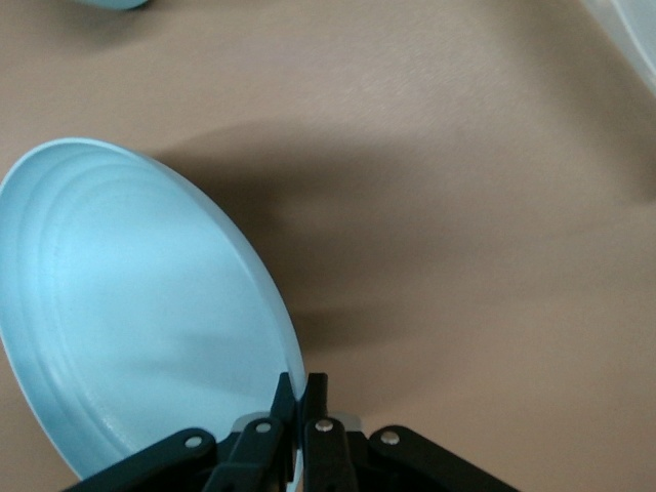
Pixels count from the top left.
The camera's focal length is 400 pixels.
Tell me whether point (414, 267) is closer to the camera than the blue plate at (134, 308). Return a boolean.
False
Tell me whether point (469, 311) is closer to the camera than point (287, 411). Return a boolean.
False
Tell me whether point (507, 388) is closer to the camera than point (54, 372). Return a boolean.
False
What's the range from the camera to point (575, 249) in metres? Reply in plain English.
I'd estimate 0.229 m.
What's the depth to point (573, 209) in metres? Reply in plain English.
It's 0.222 m away.
